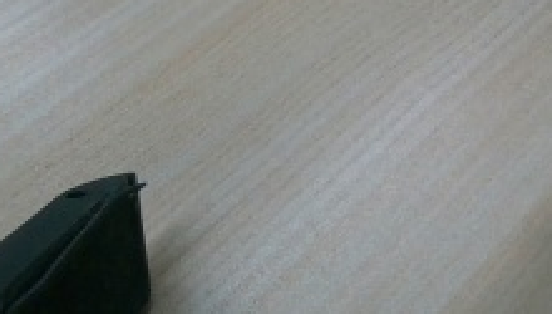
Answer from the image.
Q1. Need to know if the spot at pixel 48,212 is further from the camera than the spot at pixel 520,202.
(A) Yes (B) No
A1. B

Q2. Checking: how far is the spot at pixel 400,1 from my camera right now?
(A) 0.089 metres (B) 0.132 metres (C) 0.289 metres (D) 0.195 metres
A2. B

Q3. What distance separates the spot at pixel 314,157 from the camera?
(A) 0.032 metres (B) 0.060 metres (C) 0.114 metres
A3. C

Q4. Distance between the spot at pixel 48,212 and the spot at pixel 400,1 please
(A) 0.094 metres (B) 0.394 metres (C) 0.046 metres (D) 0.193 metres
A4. A

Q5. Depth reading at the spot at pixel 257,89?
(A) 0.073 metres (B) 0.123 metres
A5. B

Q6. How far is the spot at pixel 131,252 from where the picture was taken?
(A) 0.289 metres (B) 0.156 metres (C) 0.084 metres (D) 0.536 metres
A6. C

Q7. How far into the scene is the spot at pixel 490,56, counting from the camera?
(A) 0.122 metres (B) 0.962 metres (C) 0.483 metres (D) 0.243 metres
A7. A

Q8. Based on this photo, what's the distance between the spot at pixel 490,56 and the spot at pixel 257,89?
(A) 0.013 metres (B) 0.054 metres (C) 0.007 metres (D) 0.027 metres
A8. B

